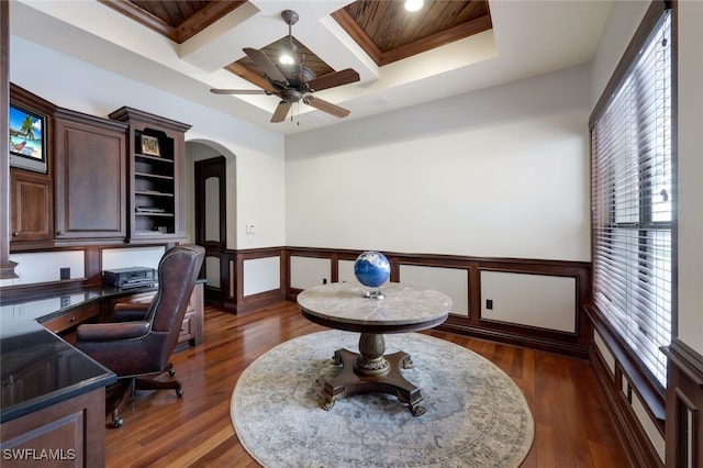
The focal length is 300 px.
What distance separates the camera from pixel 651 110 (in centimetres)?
159

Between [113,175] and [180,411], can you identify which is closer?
[180,411]

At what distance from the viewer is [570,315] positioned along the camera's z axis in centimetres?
299

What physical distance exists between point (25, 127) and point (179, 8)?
5.13 ft

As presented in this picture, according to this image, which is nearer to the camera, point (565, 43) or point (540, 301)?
point (565, 43)

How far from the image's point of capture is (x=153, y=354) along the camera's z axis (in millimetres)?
2057

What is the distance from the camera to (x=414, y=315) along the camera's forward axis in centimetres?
196

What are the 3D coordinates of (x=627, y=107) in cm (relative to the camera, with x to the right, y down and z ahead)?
(179, -82, 195)

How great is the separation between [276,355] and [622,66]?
347cm

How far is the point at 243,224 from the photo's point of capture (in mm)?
4492

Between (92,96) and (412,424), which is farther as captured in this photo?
(92,96)

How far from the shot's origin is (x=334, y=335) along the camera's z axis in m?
3.47

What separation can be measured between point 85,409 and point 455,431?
1.86 metres

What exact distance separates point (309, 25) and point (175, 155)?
194 cm

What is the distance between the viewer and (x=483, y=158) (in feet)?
11.3

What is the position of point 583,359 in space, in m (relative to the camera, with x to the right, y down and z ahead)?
(2.22, 1.20, 2.88)

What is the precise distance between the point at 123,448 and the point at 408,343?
2423 mm

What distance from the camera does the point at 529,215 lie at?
3.19 metres

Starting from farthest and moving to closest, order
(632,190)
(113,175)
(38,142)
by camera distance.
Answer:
(113,175)
(38,142)
(632,190)

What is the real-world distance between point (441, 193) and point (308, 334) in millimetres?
2337

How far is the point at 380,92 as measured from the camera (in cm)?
356

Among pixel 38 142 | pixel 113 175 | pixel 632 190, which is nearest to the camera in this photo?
pixel 632 190

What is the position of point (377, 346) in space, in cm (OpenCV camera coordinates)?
(20, 89, 237)
